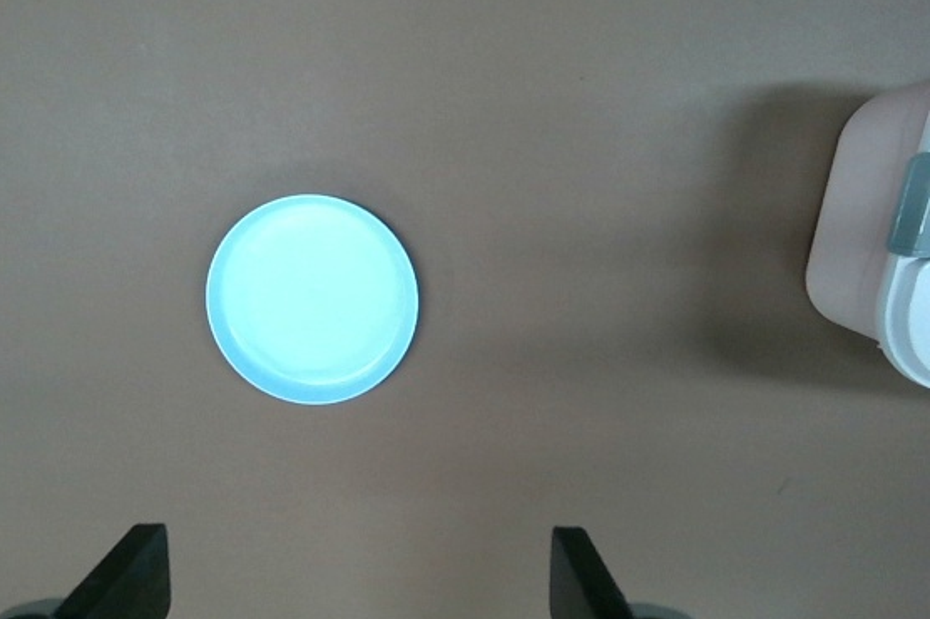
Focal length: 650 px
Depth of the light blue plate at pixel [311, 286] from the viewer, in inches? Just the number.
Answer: 22.7
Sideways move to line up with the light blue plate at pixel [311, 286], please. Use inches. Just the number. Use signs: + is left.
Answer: 2.7
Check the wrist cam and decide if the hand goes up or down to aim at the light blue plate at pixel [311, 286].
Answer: up
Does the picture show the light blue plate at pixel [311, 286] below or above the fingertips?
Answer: above
